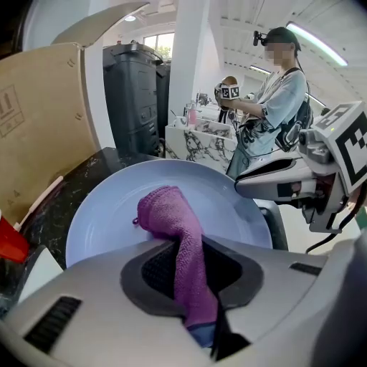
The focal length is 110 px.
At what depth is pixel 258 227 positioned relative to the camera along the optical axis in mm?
128

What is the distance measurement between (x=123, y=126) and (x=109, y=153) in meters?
0.52

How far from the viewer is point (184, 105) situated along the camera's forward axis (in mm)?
944

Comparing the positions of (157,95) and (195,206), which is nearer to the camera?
(195,206)

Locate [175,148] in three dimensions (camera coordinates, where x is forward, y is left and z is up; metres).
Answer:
(0.724, 0.058, 0.239)

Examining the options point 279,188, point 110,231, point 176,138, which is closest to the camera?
point 279,188

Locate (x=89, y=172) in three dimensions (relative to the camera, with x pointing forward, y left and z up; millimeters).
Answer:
(215, 224, 25)

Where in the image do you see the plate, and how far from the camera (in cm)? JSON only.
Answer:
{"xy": [116, 208], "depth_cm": 15.3}

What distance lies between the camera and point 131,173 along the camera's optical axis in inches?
7.06

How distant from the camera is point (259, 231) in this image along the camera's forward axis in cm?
12.8

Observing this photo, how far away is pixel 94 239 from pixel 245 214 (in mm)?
217

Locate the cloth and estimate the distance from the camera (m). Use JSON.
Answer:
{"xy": [182, 243], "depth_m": 0.083}

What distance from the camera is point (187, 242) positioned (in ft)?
0.27

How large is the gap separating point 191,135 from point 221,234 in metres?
0.61

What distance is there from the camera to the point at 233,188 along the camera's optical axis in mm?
172

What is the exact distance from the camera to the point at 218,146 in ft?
2.02

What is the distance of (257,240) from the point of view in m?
0.13

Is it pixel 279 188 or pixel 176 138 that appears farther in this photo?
pixel 176 138

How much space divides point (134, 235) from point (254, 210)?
0.18 m
